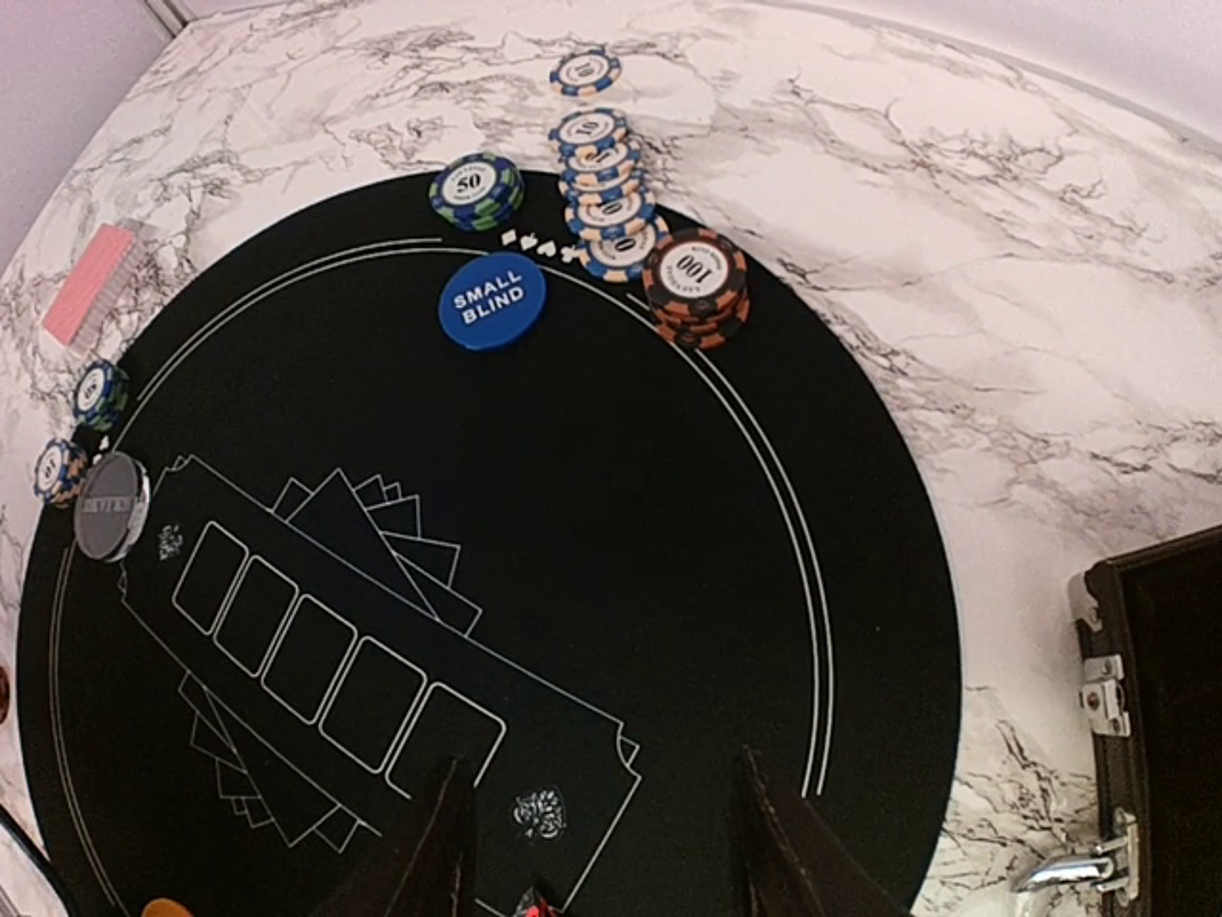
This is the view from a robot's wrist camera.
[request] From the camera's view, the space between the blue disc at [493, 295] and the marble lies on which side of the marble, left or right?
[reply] Left.
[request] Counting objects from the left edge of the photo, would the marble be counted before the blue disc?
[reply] No.
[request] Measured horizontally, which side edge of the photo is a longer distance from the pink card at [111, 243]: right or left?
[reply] Right.
